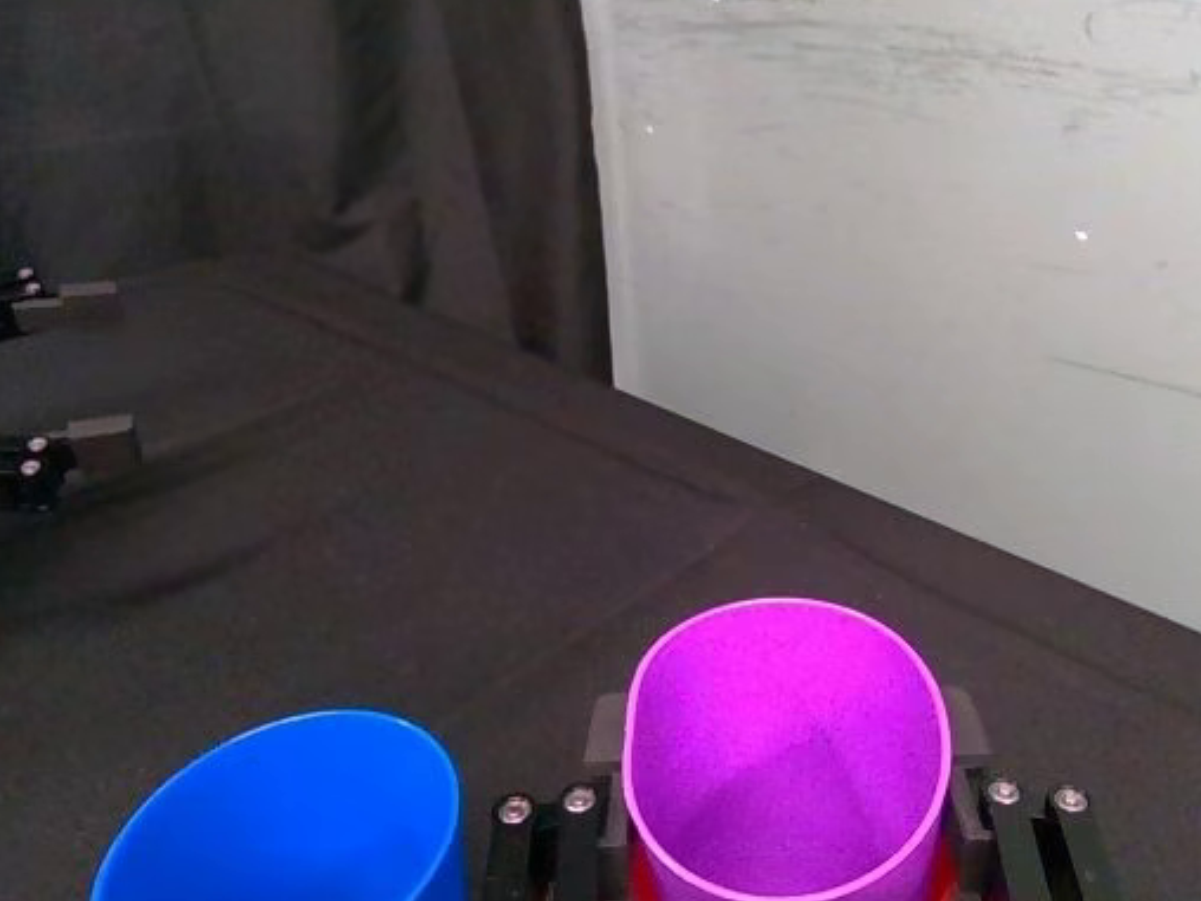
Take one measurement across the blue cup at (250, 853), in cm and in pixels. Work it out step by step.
Real size ≈ 6.5 cm
Edges: (107, 853), (462, 853)
Size in the image = 462 - 107 = 355 px
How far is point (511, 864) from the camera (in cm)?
14.6
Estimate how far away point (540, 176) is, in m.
0.840
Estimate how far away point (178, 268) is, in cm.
73.6
